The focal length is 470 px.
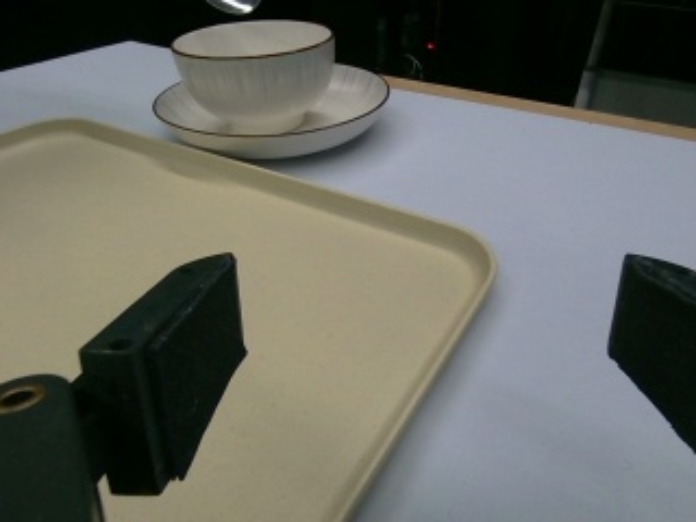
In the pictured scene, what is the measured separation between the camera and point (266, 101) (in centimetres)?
31.9

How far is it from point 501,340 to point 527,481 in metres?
0.06

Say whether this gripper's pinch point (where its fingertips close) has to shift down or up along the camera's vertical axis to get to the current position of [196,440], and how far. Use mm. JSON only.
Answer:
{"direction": "down", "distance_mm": 23}

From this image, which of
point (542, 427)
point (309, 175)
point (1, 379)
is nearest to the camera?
point (542, 427)

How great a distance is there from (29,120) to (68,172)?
0.14 meters

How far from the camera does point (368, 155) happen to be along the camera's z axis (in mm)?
338

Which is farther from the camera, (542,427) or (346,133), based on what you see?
(346,133)

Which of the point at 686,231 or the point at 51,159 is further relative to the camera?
the point at 51,159

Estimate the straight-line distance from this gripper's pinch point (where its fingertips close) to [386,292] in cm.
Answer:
10.7

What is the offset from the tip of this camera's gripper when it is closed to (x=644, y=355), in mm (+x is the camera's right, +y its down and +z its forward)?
(38, 11, -27)

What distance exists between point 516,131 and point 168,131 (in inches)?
11.01

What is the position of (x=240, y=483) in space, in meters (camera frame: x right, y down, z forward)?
(-0.034, 0.070, 0.152)

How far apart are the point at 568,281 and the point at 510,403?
0.08m

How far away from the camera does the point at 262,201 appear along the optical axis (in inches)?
11.39

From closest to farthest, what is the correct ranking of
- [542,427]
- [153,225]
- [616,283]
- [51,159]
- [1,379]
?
[542,427]
[1,379]
[616,283]
[153,225]
[51,159]

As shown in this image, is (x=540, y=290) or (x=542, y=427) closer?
(x=542, y=427)

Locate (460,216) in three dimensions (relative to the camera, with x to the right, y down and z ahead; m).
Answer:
(0.066, -0.026, 0.272)

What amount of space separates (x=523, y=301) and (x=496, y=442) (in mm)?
76

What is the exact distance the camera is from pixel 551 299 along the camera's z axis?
0.21 m

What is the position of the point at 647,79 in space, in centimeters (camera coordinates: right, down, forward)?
(97.7, -59.4, 146.2)

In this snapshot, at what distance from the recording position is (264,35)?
38.5cm

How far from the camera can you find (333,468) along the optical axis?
6.03 inches

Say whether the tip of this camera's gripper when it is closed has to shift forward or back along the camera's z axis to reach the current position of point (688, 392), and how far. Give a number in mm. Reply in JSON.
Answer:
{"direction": "back", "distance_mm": 37}

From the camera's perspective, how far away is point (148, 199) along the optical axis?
30.0cm

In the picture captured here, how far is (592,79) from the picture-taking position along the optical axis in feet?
4.92

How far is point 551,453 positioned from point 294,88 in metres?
0.26

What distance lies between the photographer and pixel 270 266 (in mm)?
240
